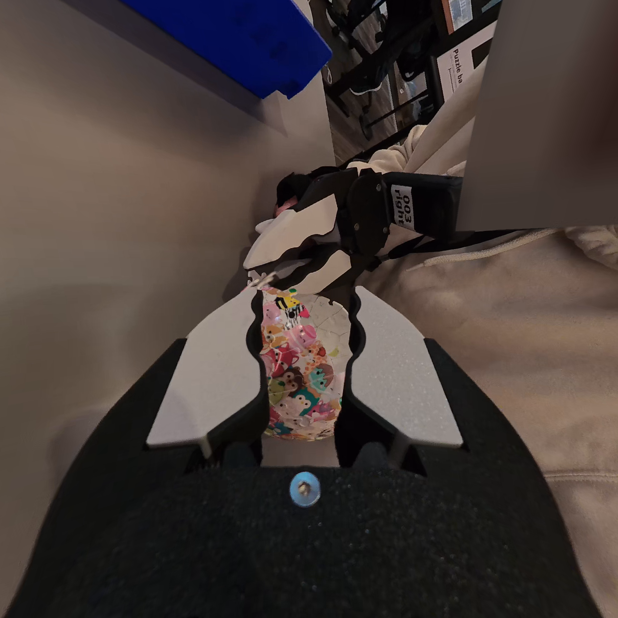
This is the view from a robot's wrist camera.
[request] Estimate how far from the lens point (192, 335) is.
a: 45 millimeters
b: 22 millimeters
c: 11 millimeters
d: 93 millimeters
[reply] d: 93 millimeters
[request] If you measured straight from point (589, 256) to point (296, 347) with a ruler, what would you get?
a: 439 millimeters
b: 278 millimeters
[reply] b: 278 millimeters
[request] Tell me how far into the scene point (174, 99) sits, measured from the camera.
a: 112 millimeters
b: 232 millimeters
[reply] b: 232 millimeters
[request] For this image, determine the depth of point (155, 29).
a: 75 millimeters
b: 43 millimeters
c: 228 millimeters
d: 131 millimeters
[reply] c: 228 millimeters
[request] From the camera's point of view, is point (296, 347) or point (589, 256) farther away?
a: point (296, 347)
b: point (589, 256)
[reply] b: point (589, 256)
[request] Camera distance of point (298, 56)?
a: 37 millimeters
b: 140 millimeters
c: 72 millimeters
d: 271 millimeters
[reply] d: 271 millimeters
